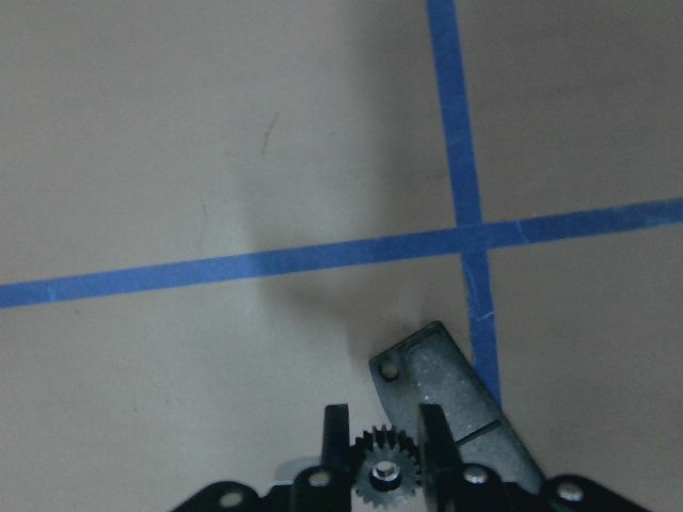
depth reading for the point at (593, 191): 18.2 centimetres
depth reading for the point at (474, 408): 19.1 centimetres
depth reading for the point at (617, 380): 19.6 centimetres
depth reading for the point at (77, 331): 20.0 centimetres
